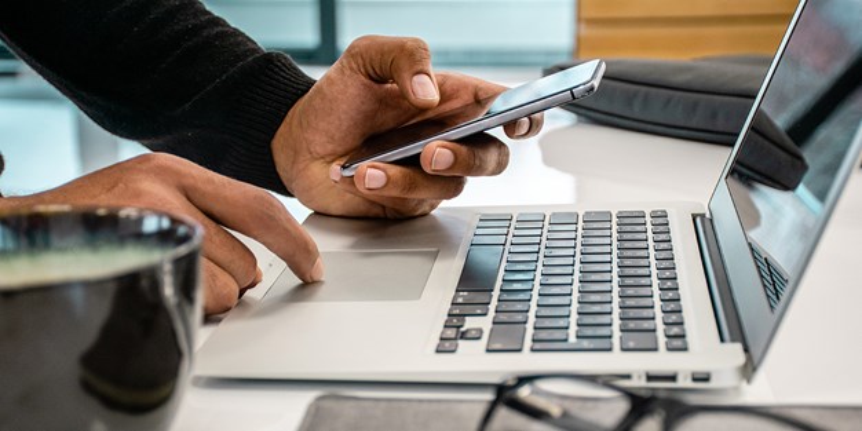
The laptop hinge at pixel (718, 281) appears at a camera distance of 70.2 cm.
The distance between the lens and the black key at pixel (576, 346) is 63.3 cm.
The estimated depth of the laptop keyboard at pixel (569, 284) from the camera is 70.4 cm.
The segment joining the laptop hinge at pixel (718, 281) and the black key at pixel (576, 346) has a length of 10.2 cm.
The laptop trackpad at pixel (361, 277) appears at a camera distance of 74.6 cm.
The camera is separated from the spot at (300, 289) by 72.5 cm.
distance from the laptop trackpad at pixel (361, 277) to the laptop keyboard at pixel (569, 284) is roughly 10.5 cm
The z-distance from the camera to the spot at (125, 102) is 101.9 cm.
